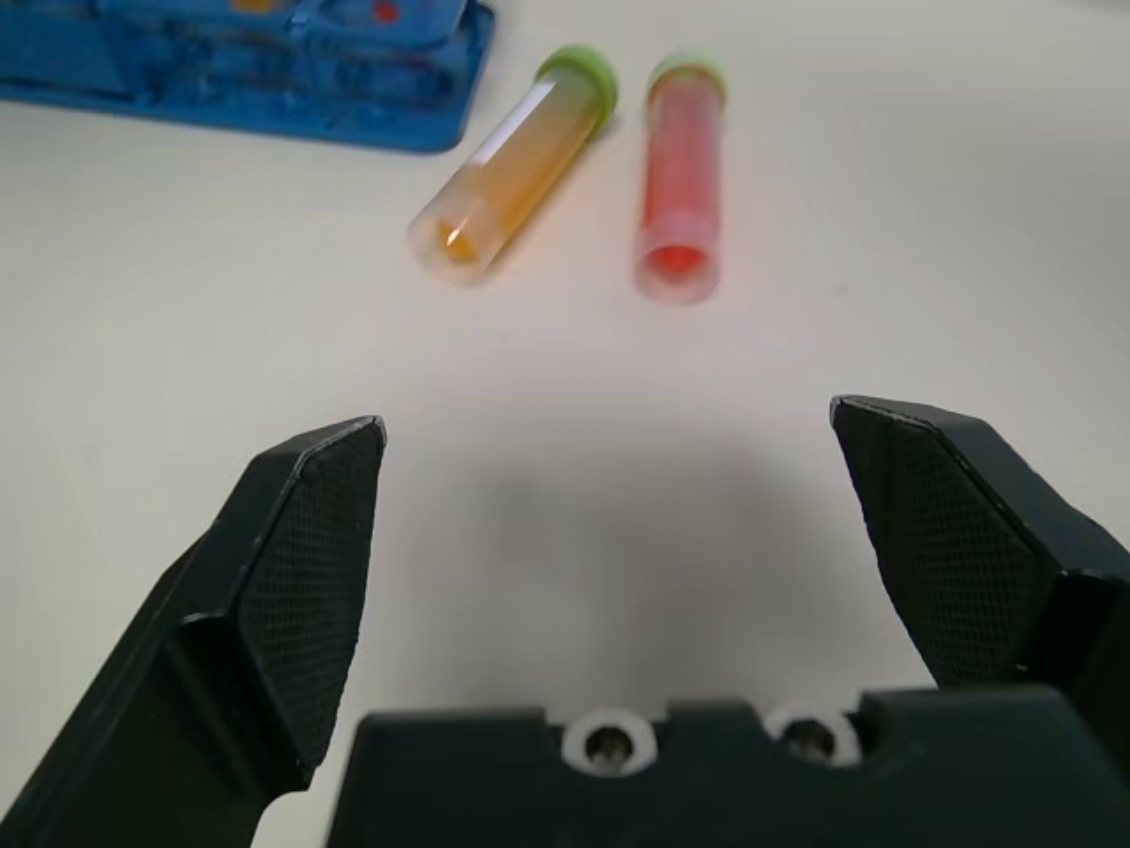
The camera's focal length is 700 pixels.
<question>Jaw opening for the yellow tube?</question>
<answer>The yellow tube has a width of 2.8 cm.</answer>
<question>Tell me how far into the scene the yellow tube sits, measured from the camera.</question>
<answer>From the look of it, the yellow tube is 23.3 cm from the camera.</answer>
